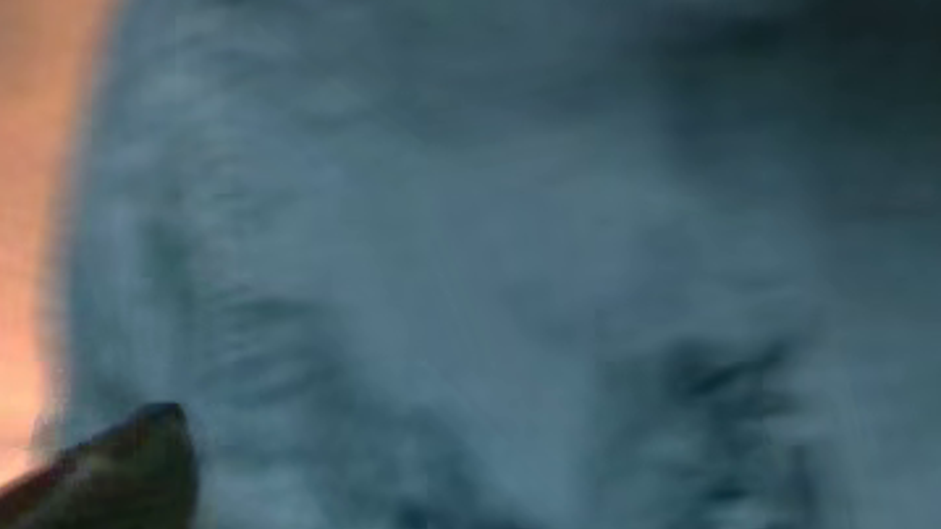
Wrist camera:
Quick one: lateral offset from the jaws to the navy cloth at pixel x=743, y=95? 0.04 meters right
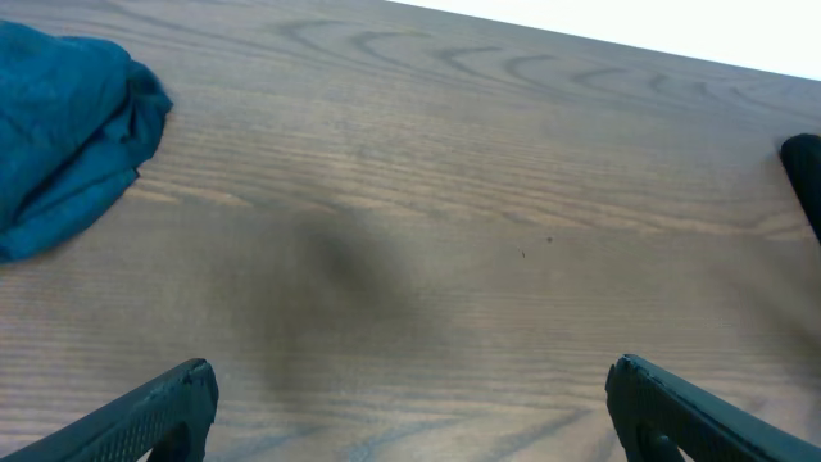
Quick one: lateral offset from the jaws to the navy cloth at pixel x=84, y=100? 0.23 meters left
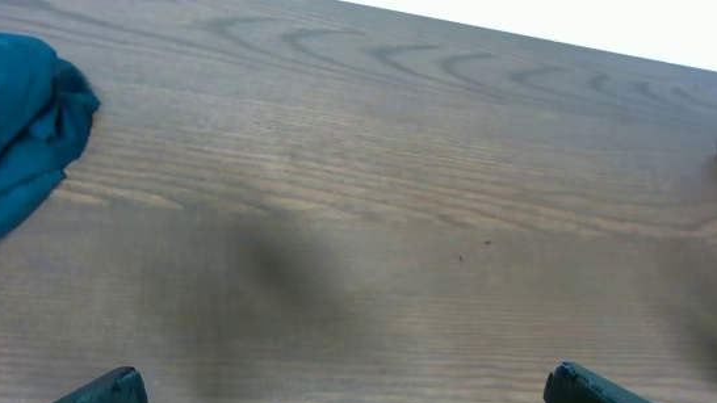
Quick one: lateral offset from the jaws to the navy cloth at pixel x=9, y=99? 0.23 meters left
